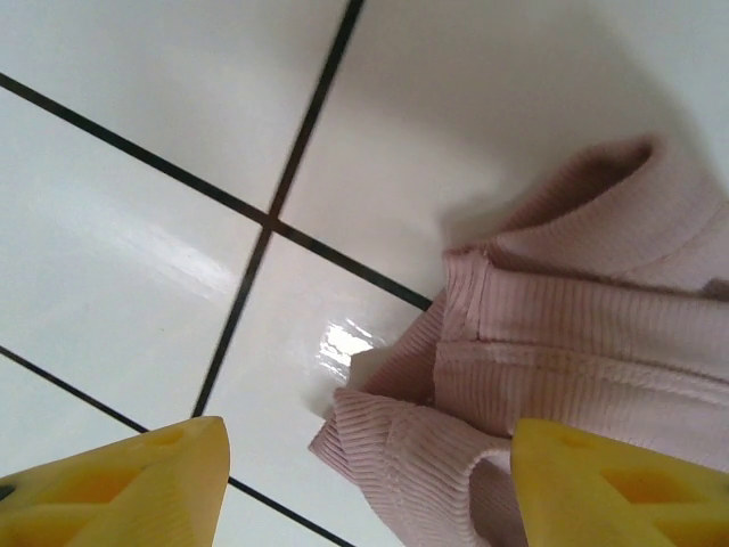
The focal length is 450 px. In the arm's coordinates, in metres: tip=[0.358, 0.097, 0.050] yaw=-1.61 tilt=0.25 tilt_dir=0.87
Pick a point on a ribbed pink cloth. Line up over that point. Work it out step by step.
Ribbed pink cloth: pixel (583, 318)
Where the gripper would land: (394, 354)
Offset right in the image ≈ 0.045 m
Offset up in the image ≈ 0.020 m
Image right, in the arm's axes = (cos(yaw), sin(yaw)) = (cos(-1.61), sin(-1.61)) = (-0.039, -0.999)
Image up, in the arm's axes = (-sin(yaw), cos(yaw)) = (0.999, -0.039)
Move = offset right × image right + offset up × image up = 0.045 × (-0.039, -0.999) + 0.020 × (0.999, -0.039) = (0.018, -0.046) m
Target = tip + move = (0.358, 0.097) + (0.018, -0.046) = (0.376, 0.051) m
Distance to move = √(0.018² + (-0.046)²) = 0.049 m
Lined up already (within 0.02 m)? 0.049 ≥ 0.02, so no
